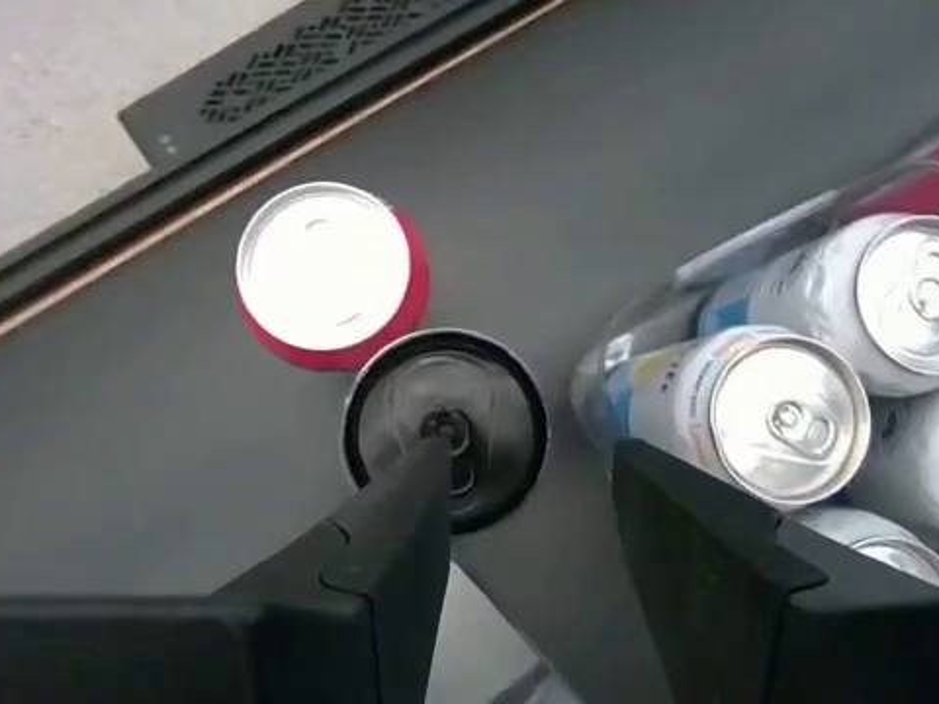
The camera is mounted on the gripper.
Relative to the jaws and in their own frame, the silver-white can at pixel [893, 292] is 12.6 centimeters right, 0.4 centimeters up and 10.9 centimeters forward.
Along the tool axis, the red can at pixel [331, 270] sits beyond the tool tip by 10.1 centimeters.
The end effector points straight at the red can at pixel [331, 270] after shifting 5.8 centimeters left and 1.3 centimeters up.
